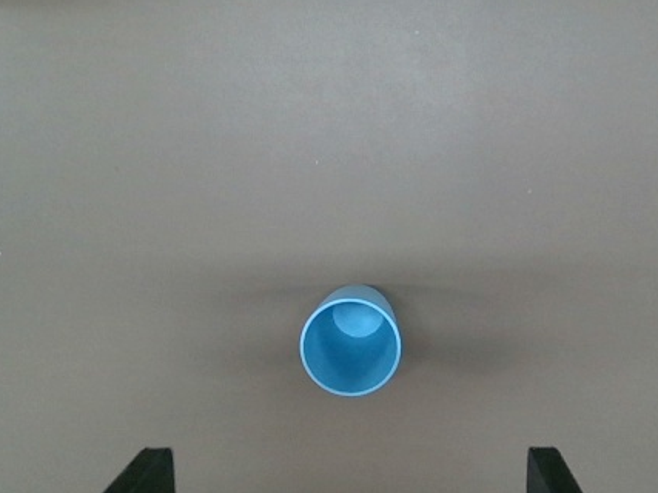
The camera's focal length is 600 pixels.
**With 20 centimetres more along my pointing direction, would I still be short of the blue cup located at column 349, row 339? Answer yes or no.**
yes

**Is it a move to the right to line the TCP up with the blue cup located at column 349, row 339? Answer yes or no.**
no

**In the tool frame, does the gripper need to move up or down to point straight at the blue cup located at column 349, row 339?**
down

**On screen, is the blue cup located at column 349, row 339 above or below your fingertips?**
above

